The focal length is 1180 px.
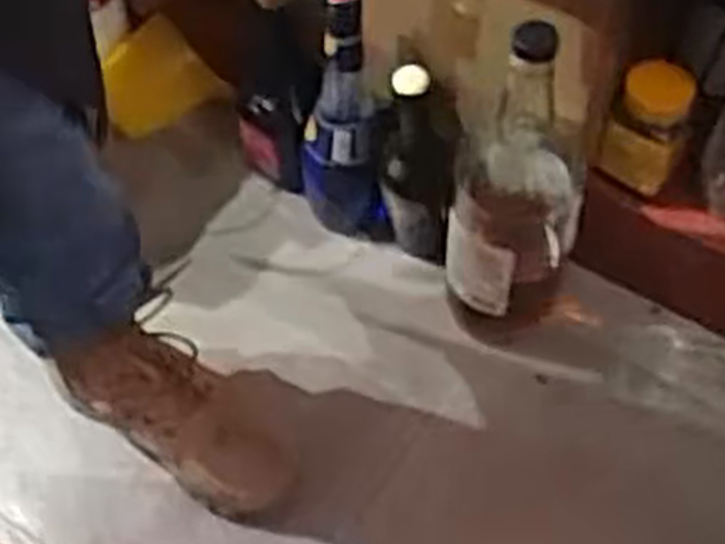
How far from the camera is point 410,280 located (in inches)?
43.34

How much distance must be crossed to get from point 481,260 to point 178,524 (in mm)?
332

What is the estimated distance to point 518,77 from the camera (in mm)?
870

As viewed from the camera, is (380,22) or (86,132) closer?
(86,132)

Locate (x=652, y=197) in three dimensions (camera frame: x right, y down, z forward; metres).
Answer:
(0.249, -0.065, 1.032)

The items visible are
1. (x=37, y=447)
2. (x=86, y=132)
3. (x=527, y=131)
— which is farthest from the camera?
(x=37, y=447)

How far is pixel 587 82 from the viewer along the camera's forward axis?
898 millimetres

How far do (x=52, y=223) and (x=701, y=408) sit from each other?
1.895ft

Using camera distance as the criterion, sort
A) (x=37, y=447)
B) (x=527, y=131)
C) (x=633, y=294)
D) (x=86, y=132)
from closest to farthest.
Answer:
(x=86, y=132)
(x=527, y=131)
(x=37, y=447)
(x=633, y=294)

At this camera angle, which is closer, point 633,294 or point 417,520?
point 417,520

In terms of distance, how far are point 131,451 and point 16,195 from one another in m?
0.340

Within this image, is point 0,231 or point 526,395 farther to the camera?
point 526,395

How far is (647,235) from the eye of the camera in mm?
1158

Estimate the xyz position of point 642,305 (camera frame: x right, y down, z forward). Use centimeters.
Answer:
(25.6, 3.0, 109.9)

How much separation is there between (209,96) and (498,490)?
48.7 cm

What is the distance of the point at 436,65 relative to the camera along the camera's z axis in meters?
0.966

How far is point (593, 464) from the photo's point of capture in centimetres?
101.3

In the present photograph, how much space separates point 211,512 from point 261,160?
13.98 inches

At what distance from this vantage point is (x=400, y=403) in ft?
3.426

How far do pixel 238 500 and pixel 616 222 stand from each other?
18.79 inches

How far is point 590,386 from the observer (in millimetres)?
1053

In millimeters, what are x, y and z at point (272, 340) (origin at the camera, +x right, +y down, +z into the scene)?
(-83, 63, 1083)

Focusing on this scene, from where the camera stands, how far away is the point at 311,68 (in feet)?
3.329
